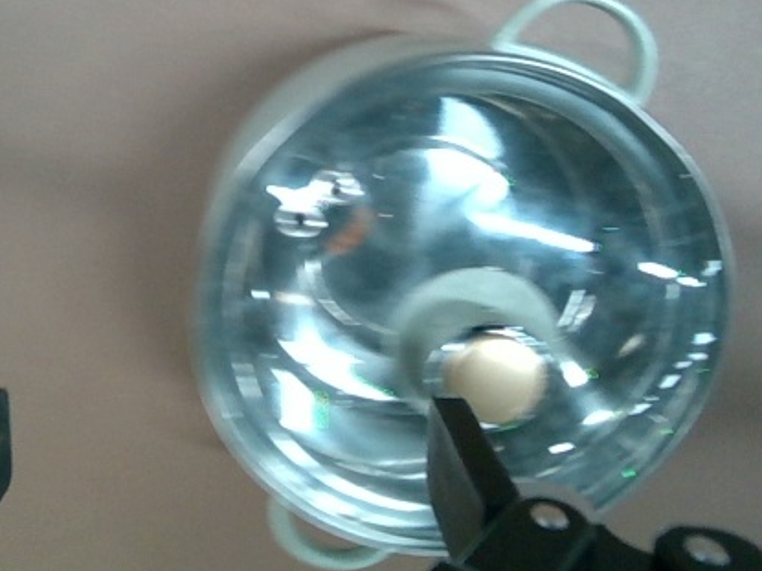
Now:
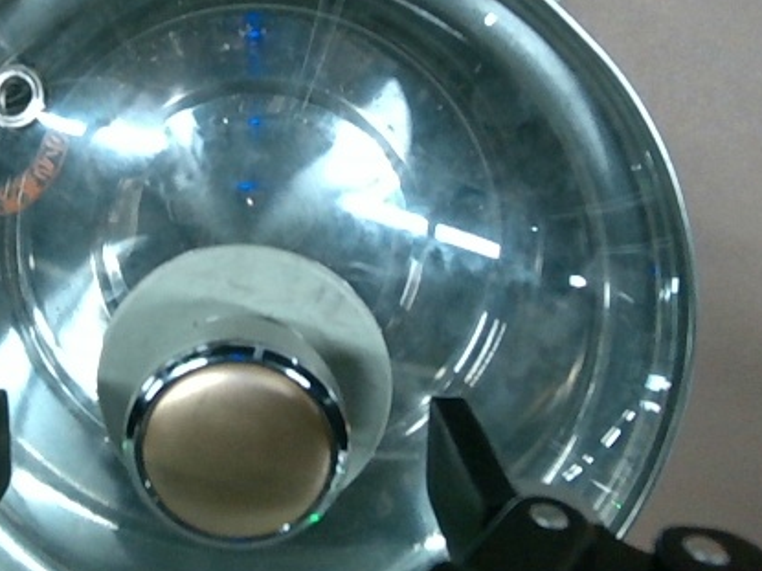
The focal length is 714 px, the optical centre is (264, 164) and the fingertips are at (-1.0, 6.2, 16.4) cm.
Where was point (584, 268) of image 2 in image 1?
[648, 256]
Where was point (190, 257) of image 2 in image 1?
[449, 276]
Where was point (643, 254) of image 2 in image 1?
[689, 244]
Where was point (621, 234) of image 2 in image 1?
[673, 231]
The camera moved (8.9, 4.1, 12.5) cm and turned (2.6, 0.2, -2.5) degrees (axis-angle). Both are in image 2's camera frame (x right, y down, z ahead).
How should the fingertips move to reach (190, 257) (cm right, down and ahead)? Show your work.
Same point in image 1: (449, 276)
Lens distortion: small
Without the rotation = (449, 276) rotated by (-2.6, -0.2, 2.5) degrees = (442, 317)
Parallax in x = 442 − 190 = 252 px
Pixels from centre = 442 − 264 = 178 px
Depth = (focal length × move right − pixels from centre × move ahead) / parallax = (714 × 8.9 − 178 × 12.5) / 252 = (6354.6 − 2225) / 252 = 4129.6 / 252 = 16.4 cm
Right of the camera = (x − centre x) × depth / focal length = (190 − 264) × 16.4 / 714 = -1.7 cm
Down from the camera = (y − centre y) × depth / focal length = (257 − 164) × 16.4 / 714 = 2.1 cm
From the fingertips = (right, down, depth) − fingertips = (-1.7, 2.1, 16.4) − (-1.0, 6.2, 16.4) = (-0.7, -4.1, 0.0) cm
Is that point where the fingertips would close? no
